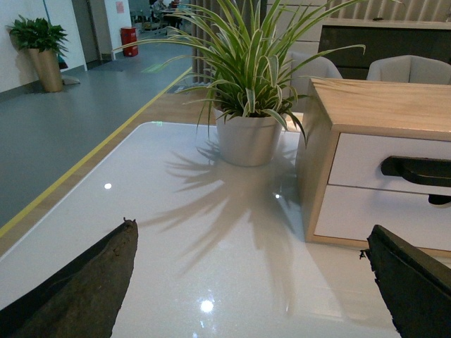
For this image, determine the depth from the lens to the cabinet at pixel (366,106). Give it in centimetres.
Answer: approx. 41.9 centimetres
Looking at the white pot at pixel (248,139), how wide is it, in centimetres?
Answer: approx. 14.6 centimetres
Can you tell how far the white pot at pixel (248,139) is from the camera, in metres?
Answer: approx. 0.626 metres
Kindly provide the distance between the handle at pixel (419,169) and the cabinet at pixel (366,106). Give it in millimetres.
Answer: approx. 124 millimetres
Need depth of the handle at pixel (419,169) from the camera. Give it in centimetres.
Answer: approx. 34.6 centimetres
